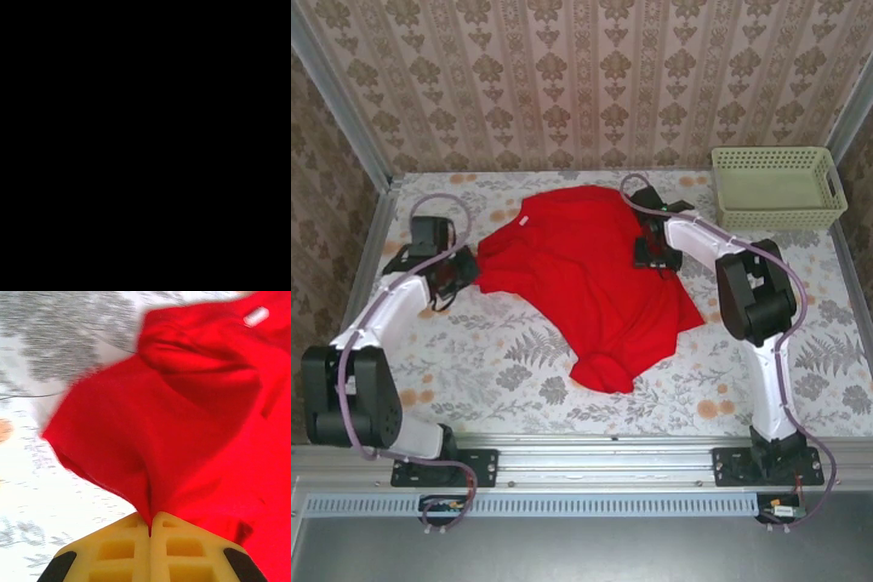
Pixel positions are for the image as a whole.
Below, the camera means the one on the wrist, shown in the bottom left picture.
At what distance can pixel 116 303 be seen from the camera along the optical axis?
8.00 inches

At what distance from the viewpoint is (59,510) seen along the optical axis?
18.1 centimetres

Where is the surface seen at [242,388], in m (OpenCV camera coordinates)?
(0.093, -0.046, 0.225)

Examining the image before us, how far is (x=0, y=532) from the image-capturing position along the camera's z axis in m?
0.167

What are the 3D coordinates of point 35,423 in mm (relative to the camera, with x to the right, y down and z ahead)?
(-83, -10, 178)

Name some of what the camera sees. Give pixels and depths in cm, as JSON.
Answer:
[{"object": "red cloth", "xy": [210, 425], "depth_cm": 21.1}, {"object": "small white label", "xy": [255, 316], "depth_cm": 24.9}]

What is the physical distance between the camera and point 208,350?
0.226 meters

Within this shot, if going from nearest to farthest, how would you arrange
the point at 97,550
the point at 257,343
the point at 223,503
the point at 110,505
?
1. the point at 97,550
2. the point at 110,505
3. the point at 223,503
4. the point at 257,343

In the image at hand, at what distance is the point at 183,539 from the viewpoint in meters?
0.071

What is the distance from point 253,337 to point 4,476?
25.8cm

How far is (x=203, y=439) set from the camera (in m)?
0.206

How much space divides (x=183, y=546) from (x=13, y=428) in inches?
6.04

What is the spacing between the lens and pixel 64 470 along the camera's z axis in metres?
0.184

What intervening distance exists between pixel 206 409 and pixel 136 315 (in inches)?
4.12

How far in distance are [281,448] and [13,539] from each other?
26.5cm

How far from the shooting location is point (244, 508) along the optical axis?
0.747 feet

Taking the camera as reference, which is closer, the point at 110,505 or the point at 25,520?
the point at 25,520

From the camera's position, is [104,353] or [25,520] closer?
[25,520]
